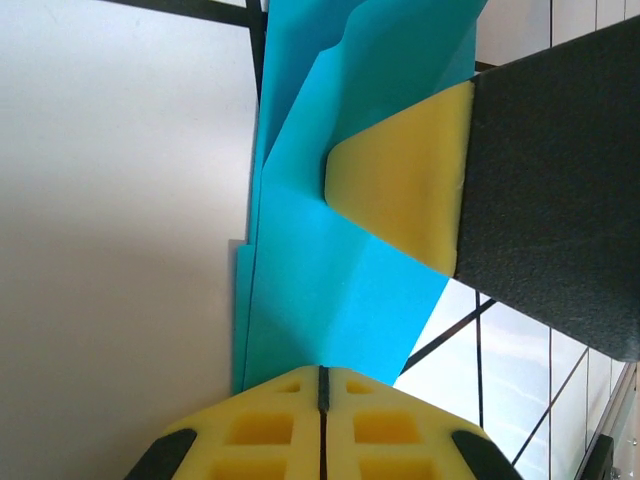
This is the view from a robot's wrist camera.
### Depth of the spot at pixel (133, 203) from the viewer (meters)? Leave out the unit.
0.069

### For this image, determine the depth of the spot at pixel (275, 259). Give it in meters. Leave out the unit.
0.091

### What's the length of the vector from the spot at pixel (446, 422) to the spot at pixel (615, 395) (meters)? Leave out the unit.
0.497

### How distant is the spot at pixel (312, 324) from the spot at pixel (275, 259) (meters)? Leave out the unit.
0.021

